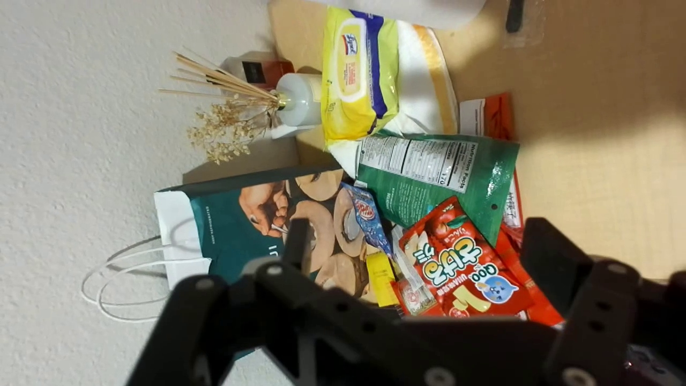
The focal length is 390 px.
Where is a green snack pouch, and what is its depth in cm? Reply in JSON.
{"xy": [418, 169], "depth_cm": 47.5}
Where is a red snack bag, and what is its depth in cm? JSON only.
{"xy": [458, 264], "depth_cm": 45.0}
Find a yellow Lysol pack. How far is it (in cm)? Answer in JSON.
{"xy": [360, 35], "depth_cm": 50.4}
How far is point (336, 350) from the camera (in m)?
0.09
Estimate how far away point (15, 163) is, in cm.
43.7
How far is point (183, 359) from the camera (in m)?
0.08
